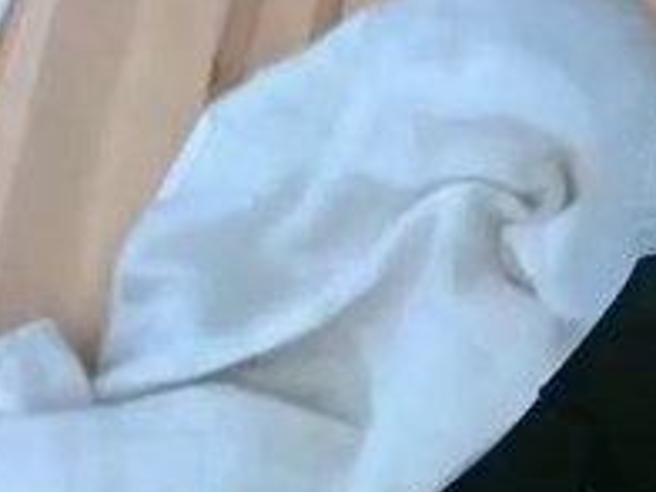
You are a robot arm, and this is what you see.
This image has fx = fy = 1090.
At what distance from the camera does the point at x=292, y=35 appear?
It's about 50.5 cm away.
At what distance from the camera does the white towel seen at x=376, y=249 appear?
It's about 44.3 cm away.
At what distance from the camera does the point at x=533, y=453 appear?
It's about 6.7 cm away.
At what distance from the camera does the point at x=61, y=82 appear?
It's about 54.4 cm away.
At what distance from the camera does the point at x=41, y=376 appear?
It's about 49.8 cm away.
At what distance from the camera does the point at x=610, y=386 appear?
It's about 7.5 cm away.
